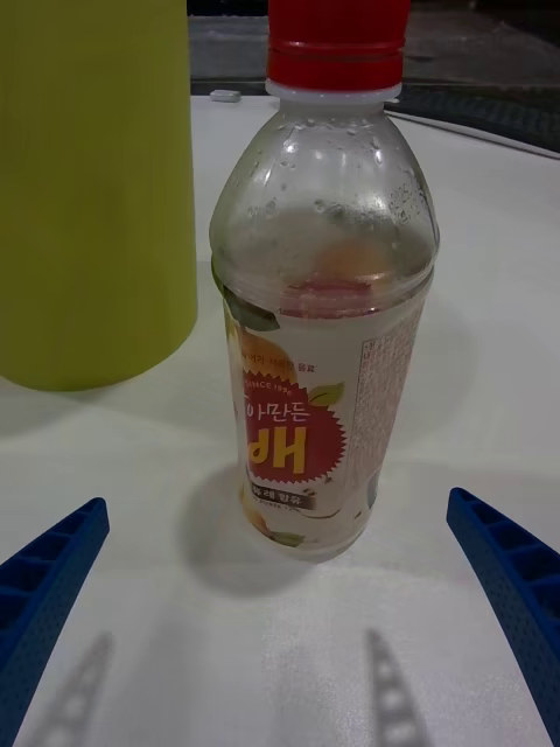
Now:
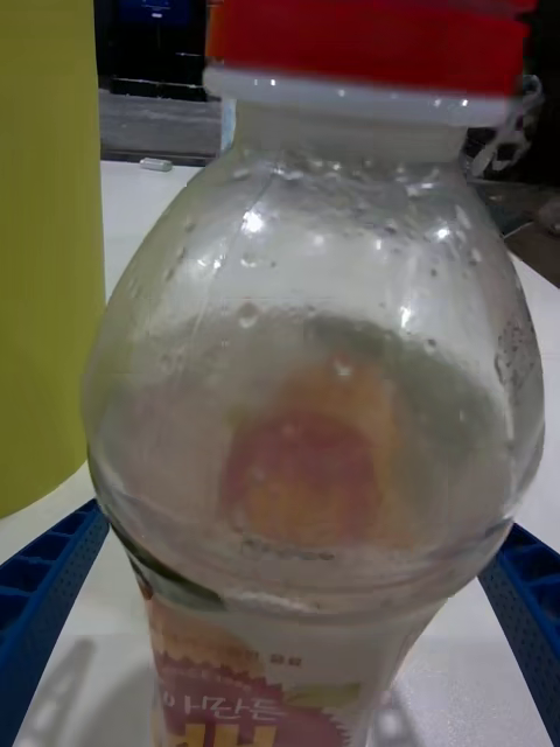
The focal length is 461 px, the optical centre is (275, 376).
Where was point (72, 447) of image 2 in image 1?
[173, 330]
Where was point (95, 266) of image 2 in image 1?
[188, 189]
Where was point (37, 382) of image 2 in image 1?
[151, 276]
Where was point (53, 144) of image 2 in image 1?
[161, 96]
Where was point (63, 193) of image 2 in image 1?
[167, 132]
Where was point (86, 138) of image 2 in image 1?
[182, 88]
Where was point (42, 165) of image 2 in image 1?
[155, 113]
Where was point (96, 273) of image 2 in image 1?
[188, 195]
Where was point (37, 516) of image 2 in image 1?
[151, 377]
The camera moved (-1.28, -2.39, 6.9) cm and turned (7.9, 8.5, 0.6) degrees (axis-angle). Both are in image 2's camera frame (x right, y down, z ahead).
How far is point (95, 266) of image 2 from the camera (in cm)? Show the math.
In image 1: (188, 189)
Lens distortion: small
Without the rotation = (188, 189) rotated by (-7.9, -8.5, -0.6) degrees = (119, 255)
Shift in x = 119 − 95 = 24 px
Pixels from centre = 119 − 275 = -156 px
Depth = (focal length × move right − pixels from centre × move ahead) ÷ shift = (461 × (-1.28) − (-156) × 6.9) ÷ 24 = (-590.08 − (-1076.4)) ÷ 24 = 486.32 ÷ 24 = 20.3 cm
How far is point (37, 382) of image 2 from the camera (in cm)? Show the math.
In image 1: (151, 276)
Lens distortion: small
Without the rotation = (151, 276) rotated by (-7.9, -8.5, -0.6) degrees = (77, 339)
Shift in y = 339 − 382 = -43 px
Pixels from centre = 339 − 376 = -37 px
Depth = (focal length × move down − pixels from centre × move ahead) ÷ shift = (461 × (-2.39) − (-37) × 6.9) ÷ (-43) = (-1101.79 − (-255.3)) ÷ (-43) = -846.49 ÷ (-43) = 19.7 cm
